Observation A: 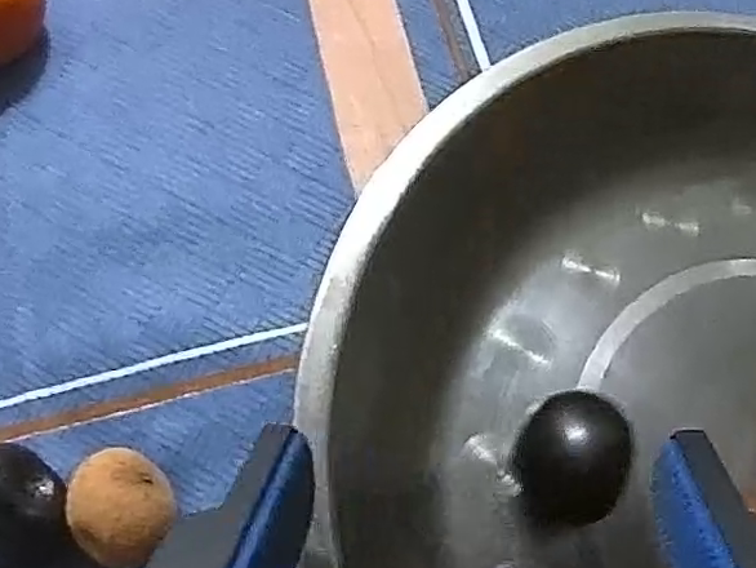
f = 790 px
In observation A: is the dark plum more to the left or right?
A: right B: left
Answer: A
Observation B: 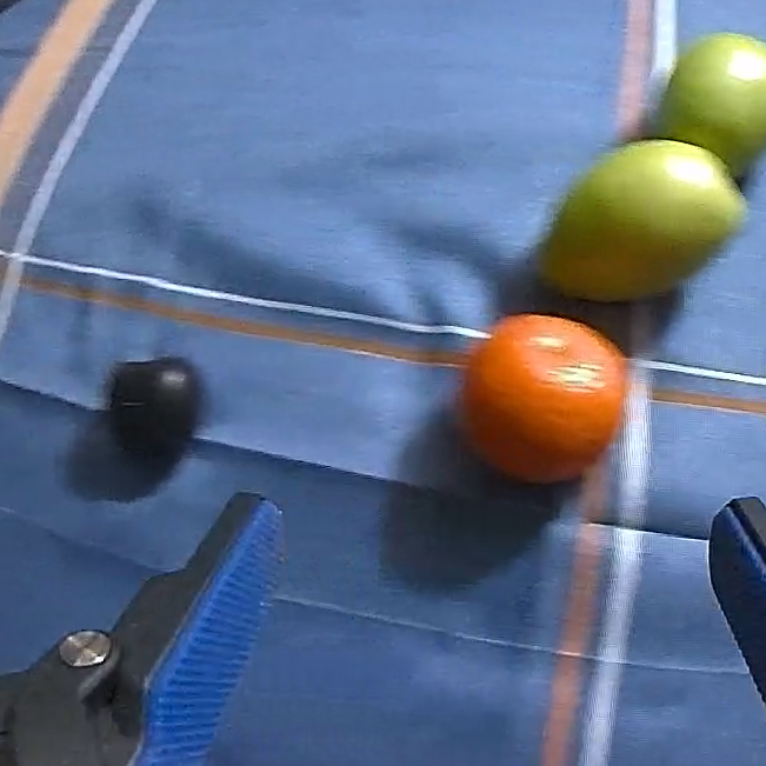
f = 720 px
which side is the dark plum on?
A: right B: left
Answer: B
